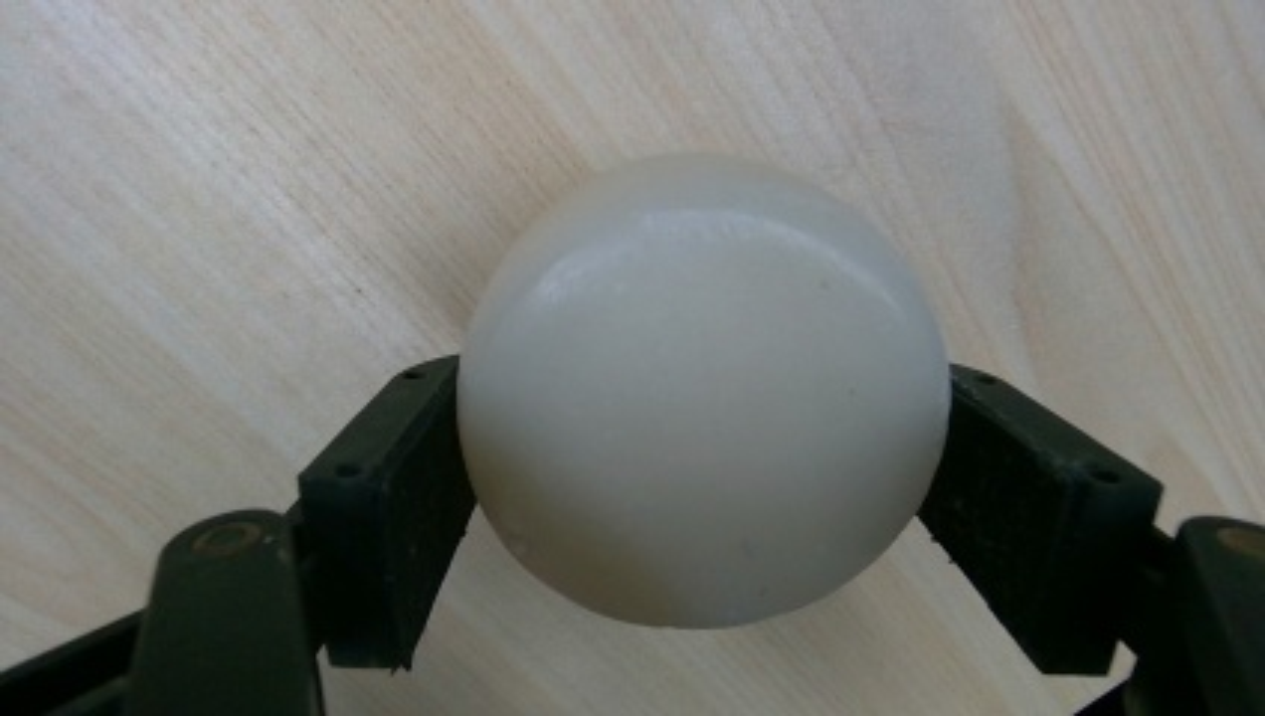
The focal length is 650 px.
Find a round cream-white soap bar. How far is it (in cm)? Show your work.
Pixel: (705, 383)
Opposite edges: (460, 390), (947, 390)
Apparent span = 947 - 460 = 487 px
Actual span ≈ 6.2 cm
Depth = focal length × actual span / apparent span = 650 × 6.2 / 487 = 8.3 cm
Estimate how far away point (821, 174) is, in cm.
12.3
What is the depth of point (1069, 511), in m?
0.07
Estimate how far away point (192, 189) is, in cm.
11.1
